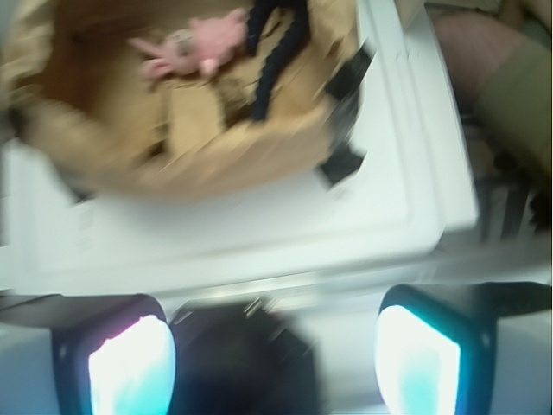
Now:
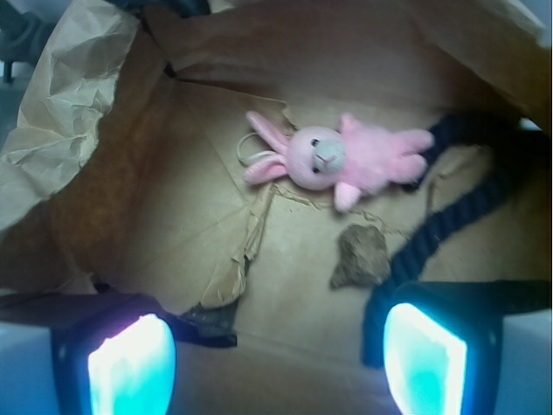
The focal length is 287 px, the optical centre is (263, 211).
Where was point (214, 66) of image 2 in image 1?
[102, 24]
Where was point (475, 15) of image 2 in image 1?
out of view
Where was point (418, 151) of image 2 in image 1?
[240, 23]
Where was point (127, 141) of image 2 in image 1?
[61, 88]
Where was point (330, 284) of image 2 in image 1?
[223, 127]
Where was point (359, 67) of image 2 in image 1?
out of view
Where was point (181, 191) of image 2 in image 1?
[108, 109]
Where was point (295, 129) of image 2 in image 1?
[167, 42]
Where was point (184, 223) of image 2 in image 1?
[117, 127]
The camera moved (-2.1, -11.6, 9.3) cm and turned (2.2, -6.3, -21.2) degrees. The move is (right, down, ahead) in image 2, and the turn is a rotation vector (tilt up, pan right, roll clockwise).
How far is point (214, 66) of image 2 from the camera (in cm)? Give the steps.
Match in image 1: (102, 24)
Lens distortion: too large to triangulate
Depth ~ 18.9 cm
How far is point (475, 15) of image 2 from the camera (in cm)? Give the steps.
Match in image 1: out of view, so can't triangulate
Depth ~ 11.9 cm
